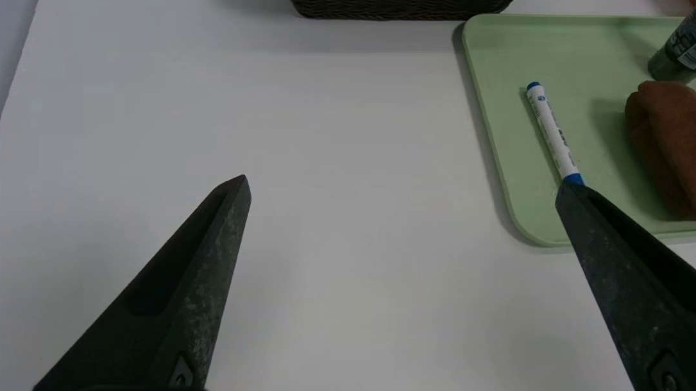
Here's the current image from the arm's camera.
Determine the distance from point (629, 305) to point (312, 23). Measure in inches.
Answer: Roughly 16.6 inches
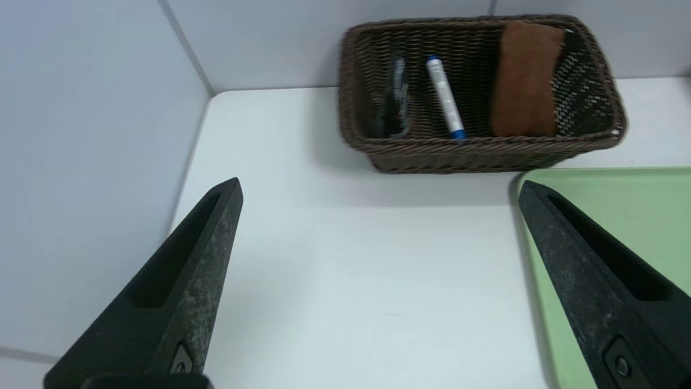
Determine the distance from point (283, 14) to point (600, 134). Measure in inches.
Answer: Roughly 15.4 inches
